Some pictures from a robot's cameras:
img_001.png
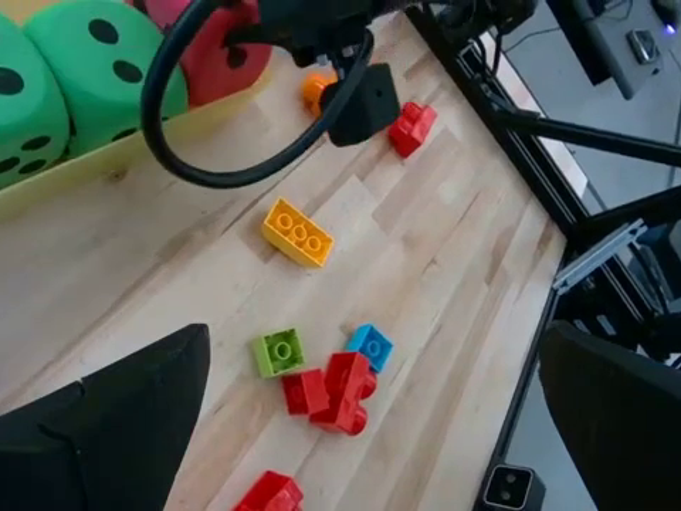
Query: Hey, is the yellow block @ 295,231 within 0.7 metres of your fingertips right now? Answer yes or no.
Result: yes
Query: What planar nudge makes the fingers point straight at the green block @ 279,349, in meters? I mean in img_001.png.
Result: About 0.050 metres to the left and 0.135 metres down.
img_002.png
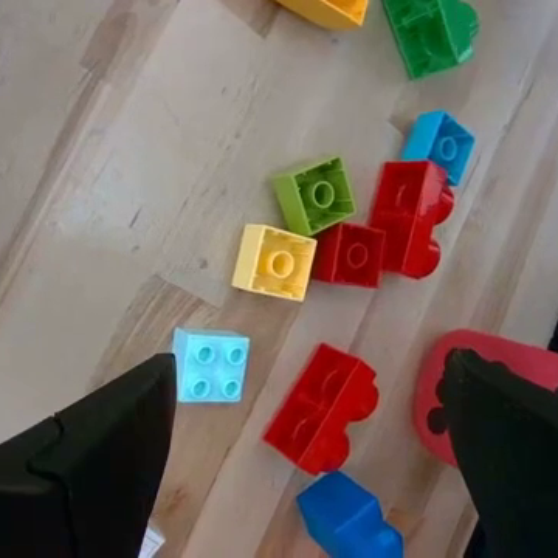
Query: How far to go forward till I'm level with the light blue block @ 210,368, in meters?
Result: The light blue block @ 210,368 is 0.110 metres ahead.
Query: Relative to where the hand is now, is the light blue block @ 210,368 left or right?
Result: That's left.
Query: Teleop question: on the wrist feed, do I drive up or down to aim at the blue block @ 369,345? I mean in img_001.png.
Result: Shift down, then it points at the blue block @ 369,345.
